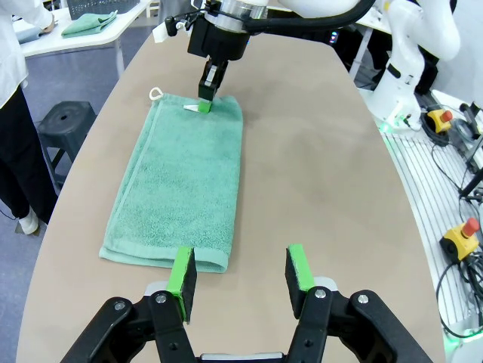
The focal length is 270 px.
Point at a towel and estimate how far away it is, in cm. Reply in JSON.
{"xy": [175, 202], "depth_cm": 38.5}
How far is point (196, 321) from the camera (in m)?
0.290
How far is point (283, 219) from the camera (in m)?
0.389
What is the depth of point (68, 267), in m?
0.305
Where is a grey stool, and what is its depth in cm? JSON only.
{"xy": [63, 130], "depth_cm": 107.8}
